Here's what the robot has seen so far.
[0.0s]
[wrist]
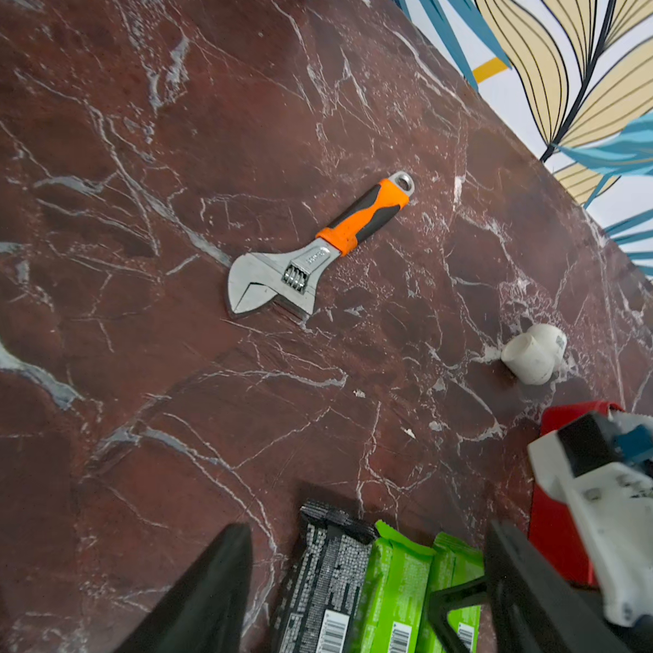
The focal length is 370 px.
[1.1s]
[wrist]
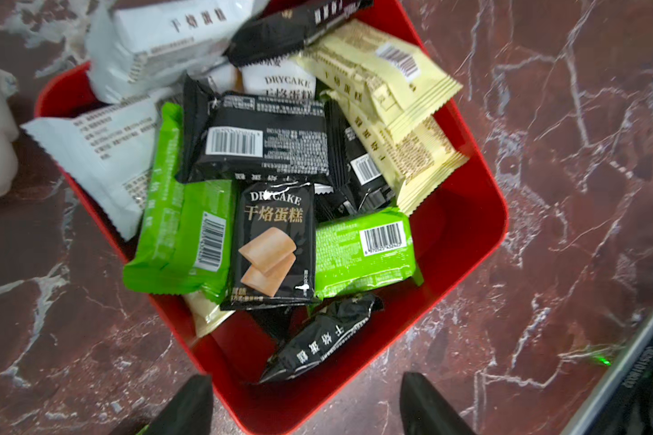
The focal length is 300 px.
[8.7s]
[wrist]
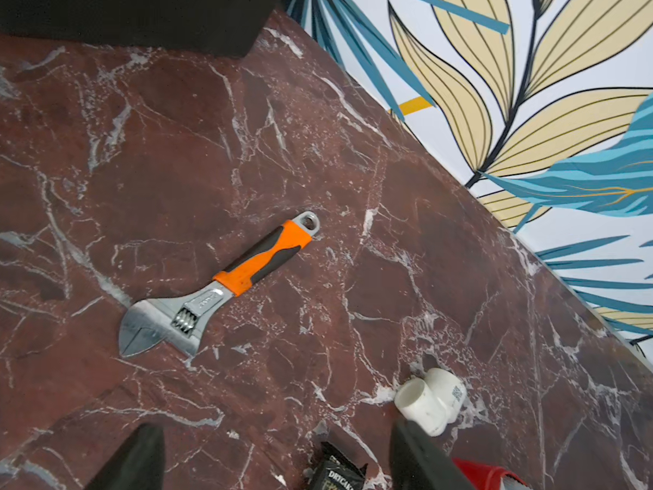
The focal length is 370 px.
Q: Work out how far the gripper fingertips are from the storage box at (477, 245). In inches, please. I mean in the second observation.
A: 5.6 inches
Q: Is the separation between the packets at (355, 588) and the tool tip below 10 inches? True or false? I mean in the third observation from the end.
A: true
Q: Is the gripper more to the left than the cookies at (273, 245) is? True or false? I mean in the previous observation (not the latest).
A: false
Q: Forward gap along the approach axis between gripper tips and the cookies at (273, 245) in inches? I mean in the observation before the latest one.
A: 2.8 inches
